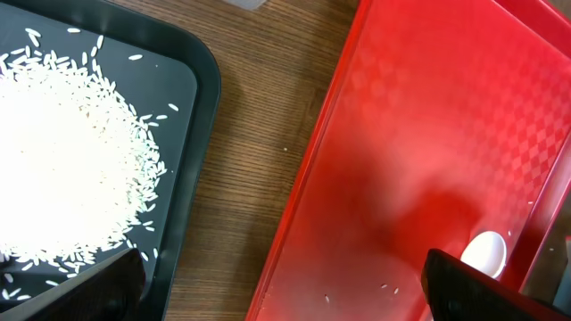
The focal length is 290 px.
Wrist camera view: which way, up or down, to aim the gripper at the black tray at x=173, y=77?
up
can u tell if the black tray at x=173, y=77 is left or right of gripper
left
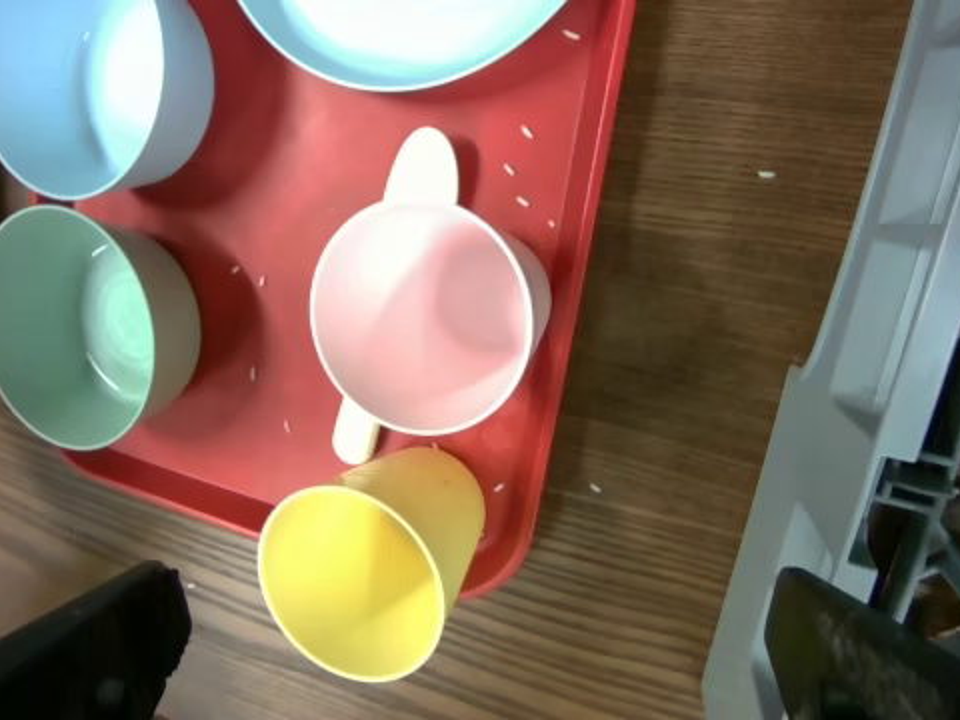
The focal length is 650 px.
can u tell if the yellow cup is left or right of gripper
left
